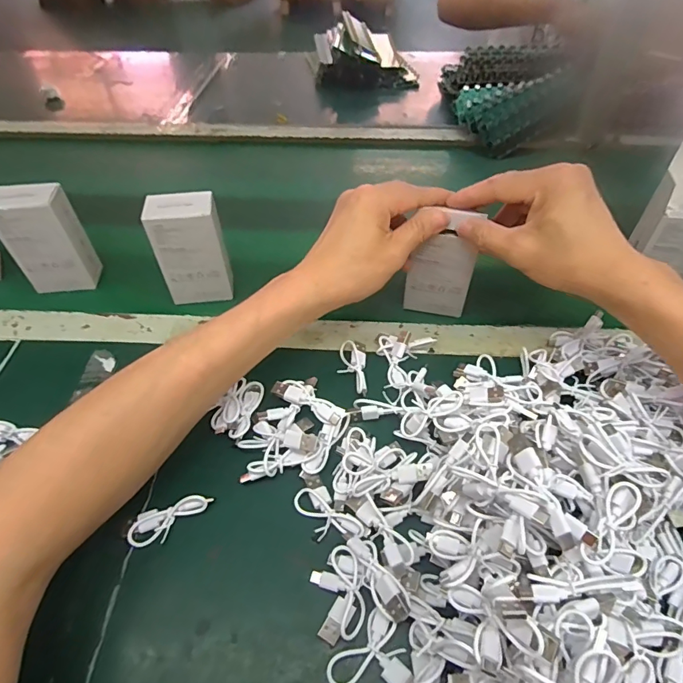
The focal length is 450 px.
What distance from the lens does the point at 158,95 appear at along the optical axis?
3.230 feet

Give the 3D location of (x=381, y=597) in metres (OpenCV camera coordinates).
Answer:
(0.025, 0.160, 0.271)

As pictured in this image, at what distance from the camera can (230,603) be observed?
28.9cm

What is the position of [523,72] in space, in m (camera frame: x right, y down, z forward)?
(0.310, -0.452, 0.786)

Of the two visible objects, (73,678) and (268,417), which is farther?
(268,417)

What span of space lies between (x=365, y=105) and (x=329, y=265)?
69.2 cm

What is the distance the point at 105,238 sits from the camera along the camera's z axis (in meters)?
0.71

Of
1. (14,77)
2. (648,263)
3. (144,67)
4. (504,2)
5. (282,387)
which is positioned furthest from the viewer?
(14,77)

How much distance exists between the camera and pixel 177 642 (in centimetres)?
27.4

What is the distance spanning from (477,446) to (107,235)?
65.0 cm

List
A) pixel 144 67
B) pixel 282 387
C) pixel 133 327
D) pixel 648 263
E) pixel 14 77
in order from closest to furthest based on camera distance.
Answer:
pixel 648 263
pixel 282 387
pixel 133 327
pixel 144 67
pixel 14 77

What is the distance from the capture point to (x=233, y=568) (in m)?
0.30

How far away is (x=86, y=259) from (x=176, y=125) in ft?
1.22

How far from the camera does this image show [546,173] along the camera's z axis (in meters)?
0.34

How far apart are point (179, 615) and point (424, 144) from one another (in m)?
0.72

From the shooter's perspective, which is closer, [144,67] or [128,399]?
[128,399]

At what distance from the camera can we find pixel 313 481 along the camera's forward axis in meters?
0.34

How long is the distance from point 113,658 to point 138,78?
1.06m

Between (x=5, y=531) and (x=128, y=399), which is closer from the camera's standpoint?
(x=5, y=531)

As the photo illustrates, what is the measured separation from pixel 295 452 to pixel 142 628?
0.15 meters

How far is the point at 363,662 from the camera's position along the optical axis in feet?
0.86

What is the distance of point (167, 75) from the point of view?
40.09 inches

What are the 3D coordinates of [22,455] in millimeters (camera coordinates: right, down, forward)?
(-180, 65, 257)
